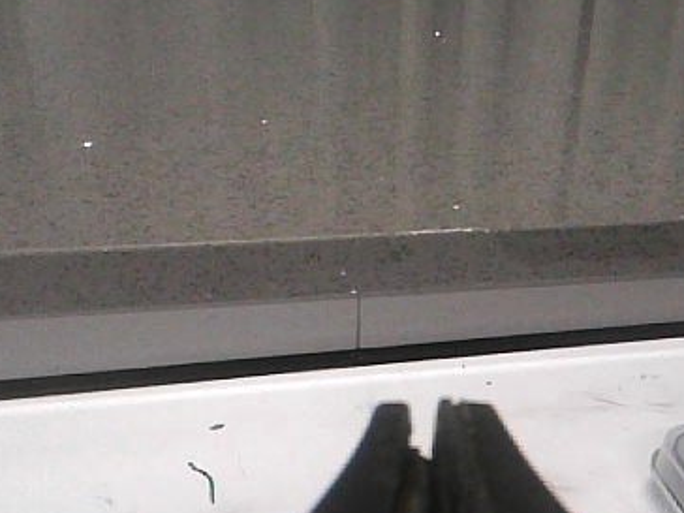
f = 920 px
At what distance from the camera does point column 233, row 461 appear?
Options: 0.510 m | 0.982 m
=> 0.510 m
Work out how far point column 192, row 205 is from the camera's viewpoint.
Options: 0.569 m | 1.134 m | 2.258 m | 0.286 m
=> 0.569 m
Distance of point column 194, row 186 from the lens?
Options: 2.858 m | 6.271 m | 1.302 m | 0.594 m
=> 0.594 m
What depth would a depth sensor at the camera report for point column 62, row 267?
Options: 1.042 m | 0.525 m
=> 0.525 m
Camera-to-point column 196, row 194 range?
Options: 0.585 m | 1.069 m
=> 0.585 m
How far does the camera sit from point column 615, row 414?
Options: 0.302 m | 0.542 m
=> 0.542 m
Along the viewing direction, how far away is point column 525, row 277?
Options: 3.659 m | 1.966 m | 0.567 m | 1.056 m
=> 0.567 m
